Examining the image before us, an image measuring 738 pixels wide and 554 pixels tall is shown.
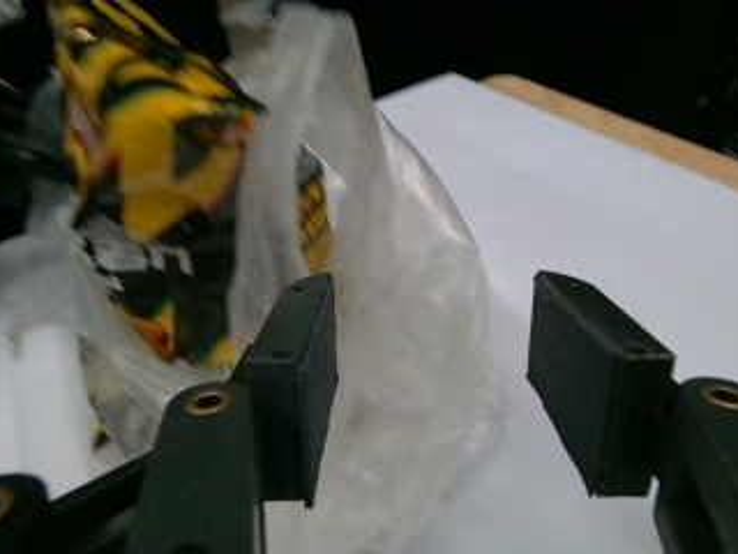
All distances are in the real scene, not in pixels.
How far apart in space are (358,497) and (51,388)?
0.615 feet

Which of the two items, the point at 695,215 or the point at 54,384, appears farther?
the point at 695,215

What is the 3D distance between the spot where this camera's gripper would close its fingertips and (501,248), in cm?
22.6

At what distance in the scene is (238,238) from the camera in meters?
0.168

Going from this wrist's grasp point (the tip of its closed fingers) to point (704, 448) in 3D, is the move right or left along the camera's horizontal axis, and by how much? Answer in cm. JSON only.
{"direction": "right", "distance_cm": 2.5}

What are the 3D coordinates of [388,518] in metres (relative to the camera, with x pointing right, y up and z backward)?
(0.008, -0.099, -0.205)

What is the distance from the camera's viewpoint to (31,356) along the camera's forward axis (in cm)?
30.2

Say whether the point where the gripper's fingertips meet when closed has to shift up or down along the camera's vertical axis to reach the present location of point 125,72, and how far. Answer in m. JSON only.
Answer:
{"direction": "up", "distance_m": 0.065}

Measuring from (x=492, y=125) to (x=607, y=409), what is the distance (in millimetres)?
410

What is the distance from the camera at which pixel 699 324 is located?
0.857ft

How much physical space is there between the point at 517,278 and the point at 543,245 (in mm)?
35

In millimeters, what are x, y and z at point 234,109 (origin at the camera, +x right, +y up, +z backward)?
(-38, 47, -143)

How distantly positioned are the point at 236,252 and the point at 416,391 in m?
0.106

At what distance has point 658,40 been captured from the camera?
126.4 centimetres

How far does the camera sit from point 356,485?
0.695 feet

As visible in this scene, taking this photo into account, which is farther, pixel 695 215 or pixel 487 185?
pixel 487 185

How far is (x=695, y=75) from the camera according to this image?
4.183 feet

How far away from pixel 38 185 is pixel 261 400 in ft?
1.044

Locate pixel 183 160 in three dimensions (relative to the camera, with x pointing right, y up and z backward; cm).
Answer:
(-5.2, 3.3, -14.4)

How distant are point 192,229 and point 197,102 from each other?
43mm

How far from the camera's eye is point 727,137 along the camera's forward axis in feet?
5.068

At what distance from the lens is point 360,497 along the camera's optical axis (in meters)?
0.209

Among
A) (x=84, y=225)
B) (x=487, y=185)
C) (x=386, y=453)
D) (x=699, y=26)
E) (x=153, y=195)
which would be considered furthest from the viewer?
(x=699, y=26)

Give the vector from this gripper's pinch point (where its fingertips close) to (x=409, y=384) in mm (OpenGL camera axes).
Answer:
(5, -42, -116)

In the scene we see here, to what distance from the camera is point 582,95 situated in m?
1.404

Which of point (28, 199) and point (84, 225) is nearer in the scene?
point (84, 225)

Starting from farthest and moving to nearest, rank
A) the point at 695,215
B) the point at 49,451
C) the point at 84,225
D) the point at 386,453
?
1. the point at 695,215
2. the point at 49,451
3. the point at 386,453
4. the point at 84,225
